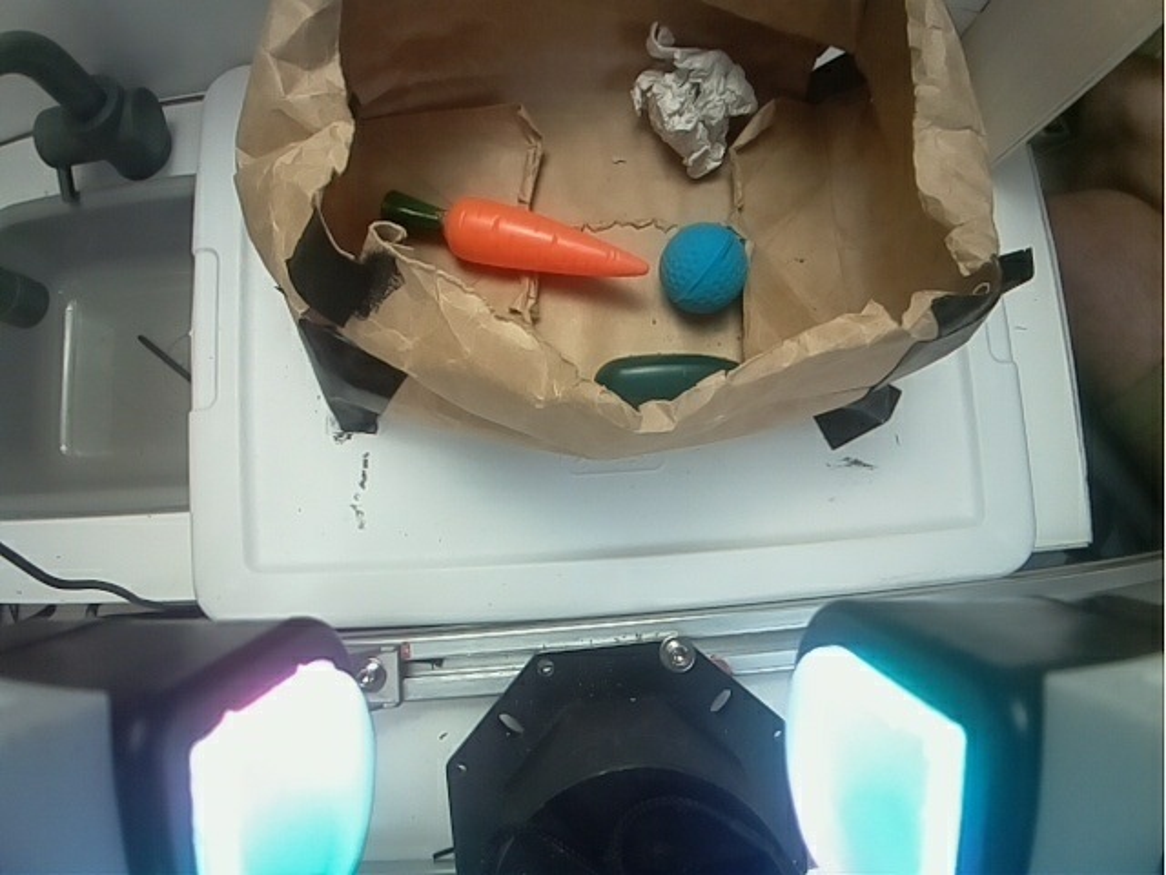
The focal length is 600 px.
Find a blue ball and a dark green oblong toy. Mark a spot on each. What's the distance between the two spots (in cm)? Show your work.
Blue ball: pixel (702, 263), depth ~ 25.9 cm
Dark green oblong toy: pixel (638, 378), depth ~ 26.5 cm
Offset across the image ~ 5.6 cm
Depth offset = 26.5 - 25.9 = 0.6 cm
Distance = sqrt(offset across the image**2 + depth offset**2) = sqrt(5.6**2 + 0.6**2) = 5.6 cm
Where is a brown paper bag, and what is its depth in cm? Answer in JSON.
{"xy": [857, 190], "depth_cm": 26.8}
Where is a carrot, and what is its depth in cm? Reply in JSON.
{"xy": [487, 232], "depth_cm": 26.9}
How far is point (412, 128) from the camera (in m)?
0.296
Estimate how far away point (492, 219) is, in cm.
26.9
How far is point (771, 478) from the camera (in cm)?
28.3
